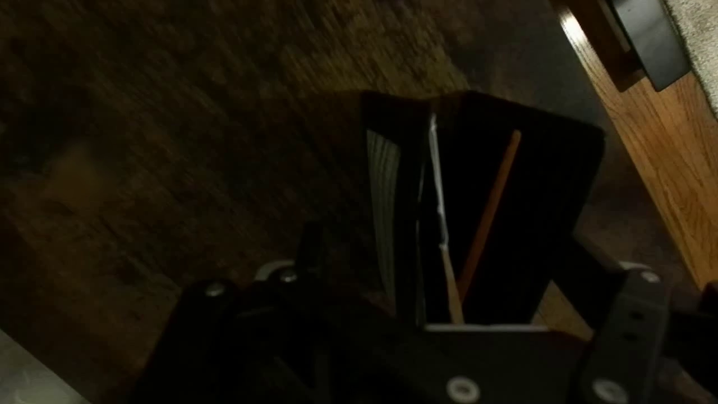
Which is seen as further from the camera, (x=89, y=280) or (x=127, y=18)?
(x=89, y=280)

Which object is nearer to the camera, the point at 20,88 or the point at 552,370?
the point at 552,370

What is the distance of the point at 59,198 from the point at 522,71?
251 mm

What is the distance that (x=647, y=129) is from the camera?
991mm

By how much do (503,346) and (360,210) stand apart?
5.57 inches

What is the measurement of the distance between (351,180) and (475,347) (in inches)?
5.53

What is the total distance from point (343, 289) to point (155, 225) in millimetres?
111

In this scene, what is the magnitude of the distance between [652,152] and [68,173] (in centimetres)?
118.1

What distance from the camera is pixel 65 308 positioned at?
0.243 m

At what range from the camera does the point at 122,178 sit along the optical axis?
8.64 inches

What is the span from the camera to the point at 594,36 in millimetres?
915

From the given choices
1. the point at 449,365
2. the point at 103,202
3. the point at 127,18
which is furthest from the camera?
the point at 103,202

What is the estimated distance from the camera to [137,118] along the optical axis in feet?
0.688

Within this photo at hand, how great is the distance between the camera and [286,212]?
227mm

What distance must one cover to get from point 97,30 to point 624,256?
0.301 meters

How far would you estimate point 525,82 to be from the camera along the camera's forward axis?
204 mm

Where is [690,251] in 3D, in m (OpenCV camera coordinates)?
(0.878, 0.128, 1.100)

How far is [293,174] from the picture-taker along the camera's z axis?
0.220m

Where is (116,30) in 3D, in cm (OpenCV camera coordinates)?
(-11.7, -8.3, 19.7)

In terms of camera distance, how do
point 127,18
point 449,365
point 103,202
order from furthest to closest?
point 103,202
point 127,18
point 449,365

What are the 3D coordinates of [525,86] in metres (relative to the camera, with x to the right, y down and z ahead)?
(0.081, -0.058, 0.205)

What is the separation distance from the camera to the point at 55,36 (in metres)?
0.197

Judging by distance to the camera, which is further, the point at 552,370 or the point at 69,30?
the point at 69,30
